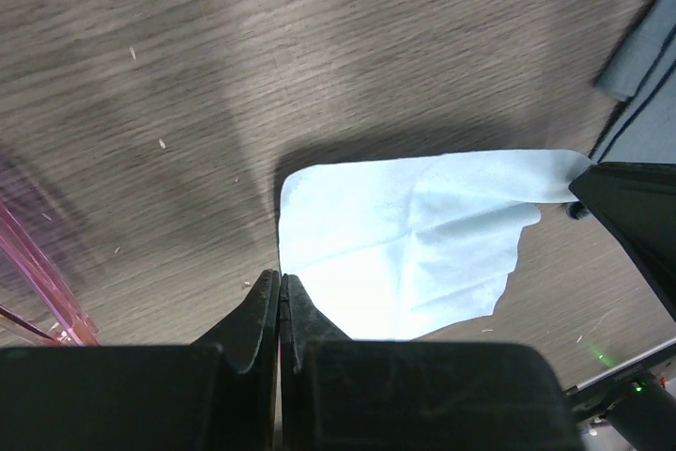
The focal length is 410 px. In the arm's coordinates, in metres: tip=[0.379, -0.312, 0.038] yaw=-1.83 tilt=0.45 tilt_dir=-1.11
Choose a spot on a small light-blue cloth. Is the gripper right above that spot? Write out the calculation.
Small light-blue cloth: at (402, 227)
Spot straight below the gripper: (263, 250)
Error right in the picture ≈ 0.064 m
Error up in the picture ≈ -0.002 m
Picture right, in the arm's axes = (cos(yaw), sin(yaw)) = (cos(-1.83), sin(-1.83)) = (-0.256, -0.967)
Picture up, in the arm's axes = (-sin(yaw), cos(yaw)) = (0.967, -0.256)
Move = error right * picture right + error up * picture up = 0.064 * (-0.256, -0.967) + (-0.002) * (0.967, -0.256) = (-0.018, -0.061) m
New position = tip + move = (0.379, -0.312) + (-0.018, -0.061) = (0.361, -0.373) m
Distance to move = sqrt((-0.018)^2 + (-0.061)^2) = 0.064 m
Lined up (within 0.02 m)? 0.064 >= 0.02, so no
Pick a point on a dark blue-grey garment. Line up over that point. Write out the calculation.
Dark blue-grey garment: at (642, 74)
Spot straight below the gripper: (263, 250)
Error right in the picture ≈ 0.167 m
Error up in the picture ≈ 0.058 m
Picture right, in the arm's axes = (cos(yaw), sin(yaw)) = (cos(-1.83), sin(-1.83)) = (-0.256, -0.967)
Picture up, in the arm's axes = (-sin(yaw), cos(yaw)) = (0.967, -0.256)
Move = error right * picture right + error up * picture up = 0.167 * (-0.256, -0.967) + 0.058 * (0.967, -0.256) = (0.013, -0.176) m
New position = tip + move = (0.379, -0.312) + (0.013, -0.176) = (0.392, -0.488) m
Distance to move = sqrt(0.013^2 + (-0.176)^2) = 0.176 m
Lined up already (within 0.02 m)? 0.176 >= 0.02, so no
